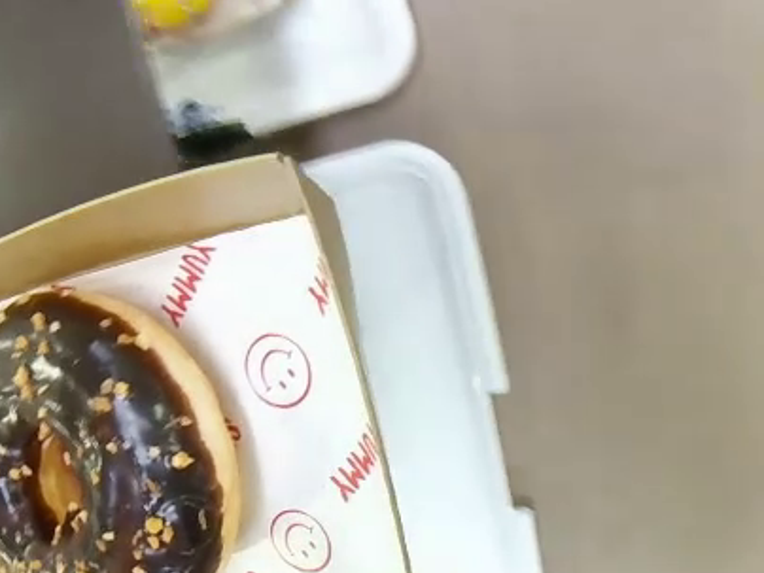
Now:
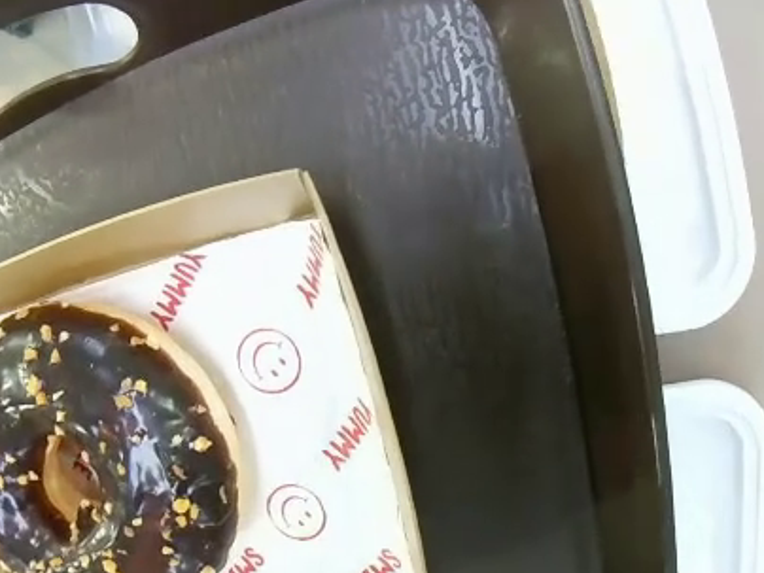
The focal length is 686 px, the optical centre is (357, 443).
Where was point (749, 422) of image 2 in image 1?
[444, 175]
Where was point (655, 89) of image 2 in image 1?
out of view
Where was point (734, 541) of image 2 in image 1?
[464, 294]
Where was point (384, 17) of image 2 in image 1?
out of view
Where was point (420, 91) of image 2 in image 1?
out of view
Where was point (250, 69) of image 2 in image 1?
out of view
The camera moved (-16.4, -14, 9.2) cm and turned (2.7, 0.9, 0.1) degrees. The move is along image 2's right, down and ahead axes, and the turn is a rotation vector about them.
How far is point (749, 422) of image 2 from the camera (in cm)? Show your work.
Same point in image 1: (444, 175)
Lens distortion: too large to triangulate
Estimated depth ≈ 33.0 cm
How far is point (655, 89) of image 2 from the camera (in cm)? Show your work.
Same point in image 1: out of view, so can't triangulate
Estimated depth ≈ 28.7 cm
